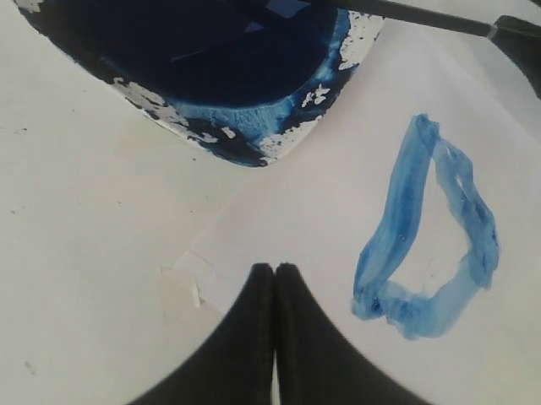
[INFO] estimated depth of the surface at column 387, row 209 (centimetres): 29.4
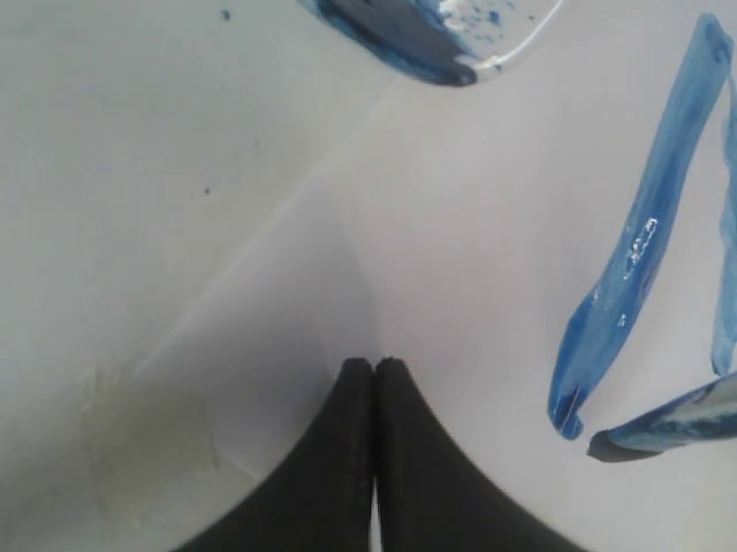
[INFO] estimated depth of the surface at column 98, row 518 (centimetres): 9.8
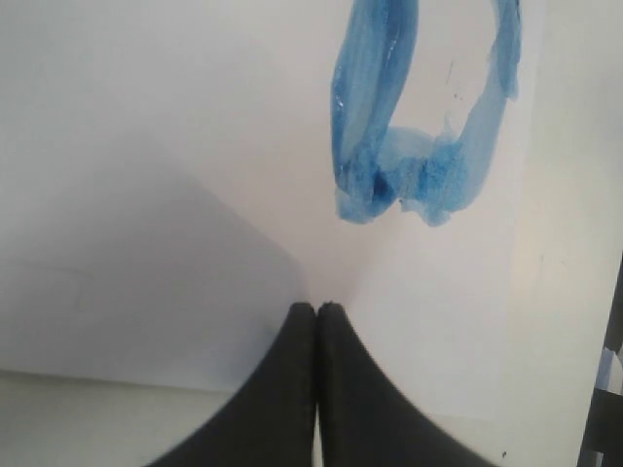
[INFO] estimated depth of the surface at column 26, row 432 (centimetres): 8.7
